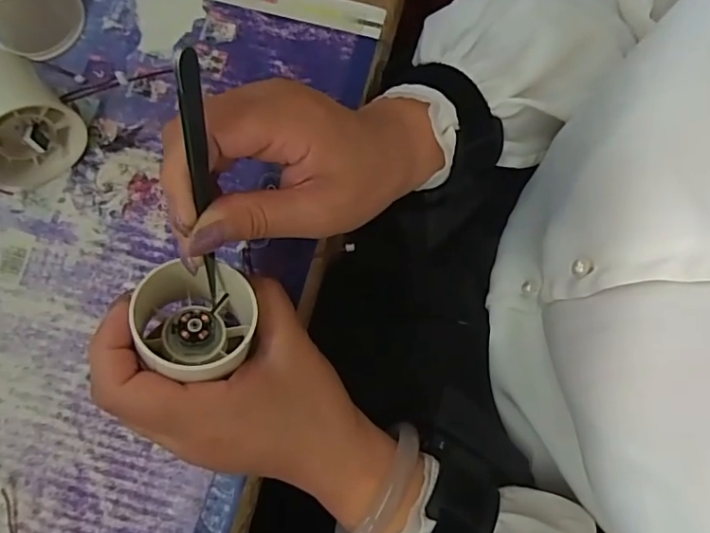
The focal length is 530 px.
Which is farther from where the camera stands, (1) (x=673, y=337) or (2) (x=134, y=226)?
(2) (x=134, y=226)

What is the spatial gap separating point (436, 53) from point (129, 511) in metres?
0.30

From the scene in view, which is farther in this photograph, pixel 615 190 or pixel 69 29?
pixel 69 29

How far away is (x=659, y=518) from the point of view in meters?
0.19

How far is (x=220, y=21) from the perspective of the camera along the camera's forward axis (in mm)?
337

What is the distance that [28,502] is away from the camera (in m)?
0.29

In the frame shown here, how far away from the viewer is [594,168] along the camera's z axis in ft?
0.78

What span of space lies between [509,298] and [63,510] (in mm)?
274

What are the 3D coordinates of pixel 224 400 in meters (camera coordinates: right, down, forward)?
(-0.055, 0.056, 0.226)

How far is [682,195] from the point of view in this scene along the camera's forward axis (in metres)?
0.20

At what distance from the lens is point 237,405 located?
227mm

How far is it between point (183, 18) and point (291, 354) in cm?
22.7

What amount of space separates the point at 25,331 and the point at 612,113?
32.3 centimetres

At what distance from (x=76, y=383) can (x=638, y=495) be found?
27.8 centimetres

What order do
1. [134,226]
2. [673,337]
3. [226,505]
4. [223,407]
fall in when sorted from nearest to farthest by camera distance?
[673,337], [223,407], [226,505], [134,226]

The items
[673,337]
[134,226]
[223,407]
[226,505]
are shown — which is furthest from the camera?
[134,226]

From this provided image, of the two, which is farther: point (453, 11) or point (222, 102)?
point (453, 11)

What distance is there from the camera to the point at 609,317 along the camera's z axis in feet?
0.73

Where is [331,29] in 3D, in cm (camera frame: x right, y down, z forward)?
(-1.4, -14.7, 33.3)

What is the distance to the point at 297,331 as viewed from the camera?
0.26 metres

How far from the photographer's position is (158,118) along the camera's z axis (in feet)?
1.07

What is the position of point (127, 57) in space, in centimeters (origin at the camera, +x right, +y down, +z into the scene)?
(-14.0, -12.9, 33.5)
